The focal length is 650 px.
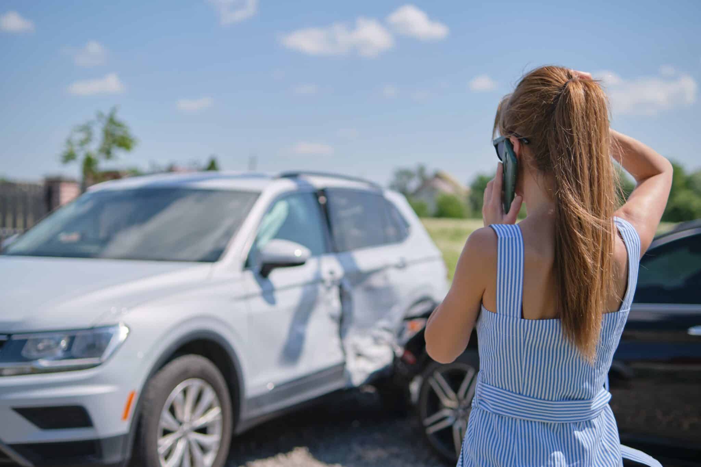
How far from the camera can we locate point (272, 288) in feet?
13.2

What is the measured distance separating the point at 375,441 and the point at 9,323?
8.99 ft

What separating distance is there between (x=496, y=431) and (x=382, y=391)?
372cm

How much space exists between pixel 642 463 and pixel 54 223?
164 inches

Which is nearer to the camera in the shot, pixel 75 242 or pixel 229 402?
pixel 229 402

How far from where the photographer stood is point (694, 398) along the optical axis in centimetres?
351

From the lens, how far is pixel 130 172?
2052 cm

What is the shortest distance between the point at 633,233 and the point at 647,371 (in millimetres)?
2354

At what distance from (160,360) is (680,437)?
281 cm

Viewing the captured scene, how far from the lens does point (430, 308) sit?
16.9ft

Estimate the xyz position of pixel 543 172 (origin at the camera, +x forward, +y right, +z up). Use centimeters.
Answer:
(156, 47, 15)

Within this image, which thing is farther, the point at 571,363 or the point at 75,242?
the point at 75,242

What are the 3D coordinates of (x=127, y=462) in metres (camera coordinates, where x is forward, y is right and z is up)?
(3.05, -1.05, -1.08)

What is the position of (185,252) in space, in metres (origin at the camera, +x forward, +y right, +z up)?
(3.95, -1.01, -0.12)

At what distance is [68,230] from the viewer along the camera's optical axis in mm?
4430

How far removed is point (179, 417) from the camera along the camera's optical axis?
3.31 m

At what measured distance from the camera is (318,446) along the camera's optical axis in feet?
15.1

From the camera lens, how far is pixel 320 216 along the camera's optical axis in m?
4.88

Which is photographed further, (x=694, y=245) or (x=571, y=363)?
(x=694, y=245)

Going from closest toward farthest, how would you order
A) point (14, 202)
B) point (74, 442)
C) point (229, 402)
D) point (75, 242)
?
point (74, 442) → point (229, 402) → point (75, 242) → point (14, 202)

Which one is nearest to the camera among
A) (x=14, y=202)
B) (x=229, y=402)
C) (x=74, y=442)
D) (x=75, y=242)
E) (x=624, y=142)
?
(x=624, y=142)

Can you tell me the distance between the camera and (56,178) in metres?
16.4

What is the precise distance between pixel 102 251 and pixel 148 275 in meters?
0.76
